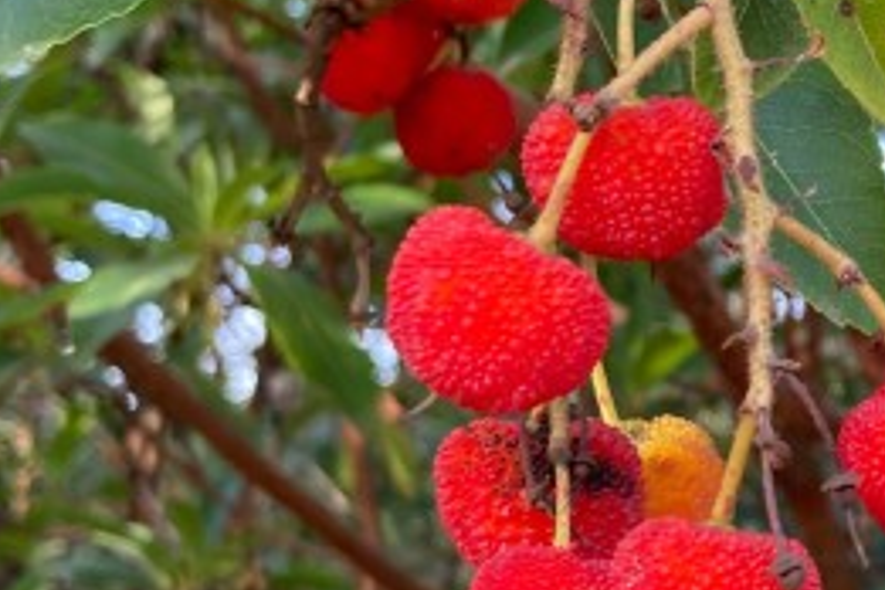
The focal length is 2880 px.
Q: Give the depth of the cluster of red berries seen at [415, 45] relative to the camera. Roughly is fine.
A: The cluster of red berries seen at [415, 45] sits about 396 mm away.
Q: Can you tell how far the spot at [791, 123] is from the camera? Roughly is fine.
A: Looks like 326 mm.
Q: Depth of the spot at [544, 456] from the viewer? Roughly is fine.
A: It's 305 mm away.
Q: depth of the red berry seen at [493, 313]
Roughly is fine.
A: It's about 280 mm away.
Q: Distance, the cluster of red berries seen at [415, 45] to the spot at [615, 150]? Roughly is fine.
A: About 116 mm, straight-line.
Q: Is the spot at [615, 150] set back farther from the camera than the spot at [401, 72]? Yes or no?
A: No
